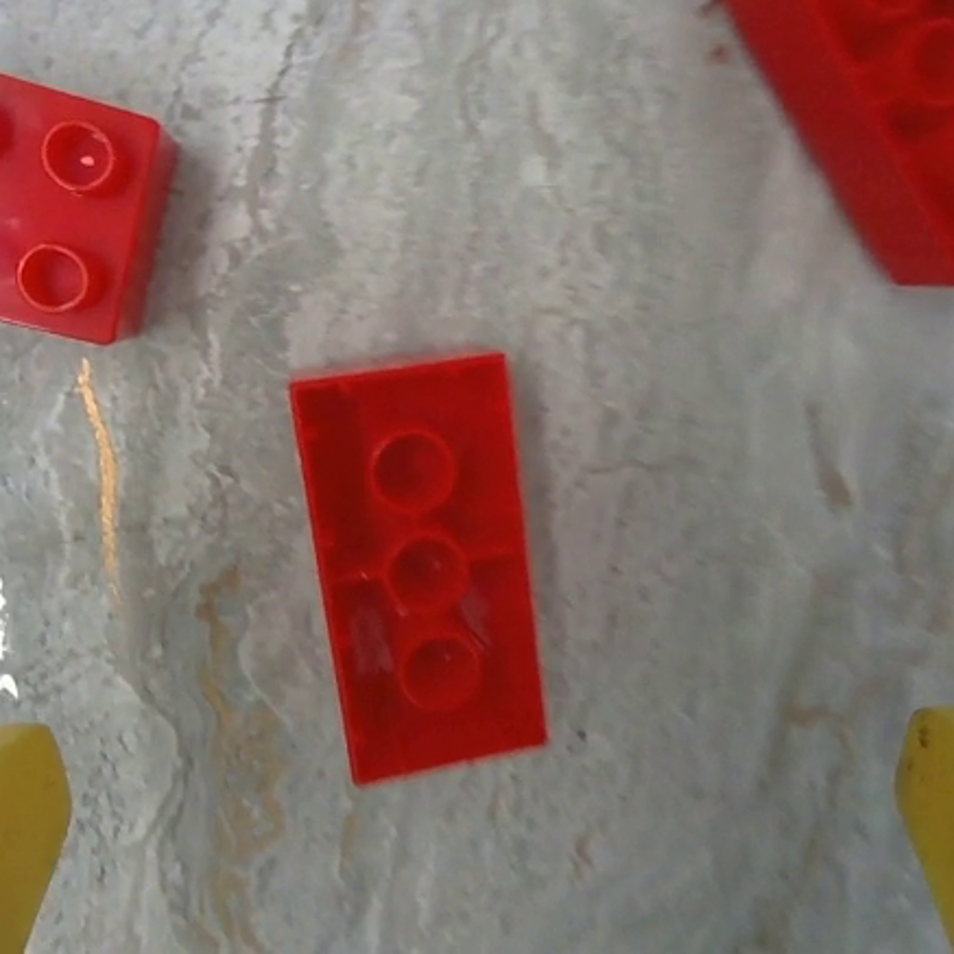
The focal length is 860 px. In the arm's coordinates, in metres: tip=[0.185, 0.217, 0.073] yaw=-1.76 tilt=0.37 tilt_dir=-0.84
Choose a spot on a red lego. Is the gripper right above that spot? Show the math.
Red lego: pixel (420, 568)
Spot straight below the gripper: (424, 629)
Offset right in the image ≈ 0.000 m
Offset up in the image ≈ 0.009 m
Image right, in the arm's axes = (cos(yaw), sin(yaw)) = (cos(-1.76), sin(-1.76)) = (-0.188, -0.982)
Image up, in the arm's axes = (-sin(yaw), cos(yaw)) = (0.982, -0.188)
Move = offset right × image right + offset up × image up = 0.000 × (-0.188, -0.982) + 0.009 × (0.982, -0.188) = (0.009, -0.002) m
Target = tip + move = (0.185, 0.217) + (0.009, -0.002) = (0.194, 0.215) m
Distance to move = √(0.009² + (-0.002)²) = 0.009 m
Lined up (within 0.02 m)? 0.009 < 0.02, so yes
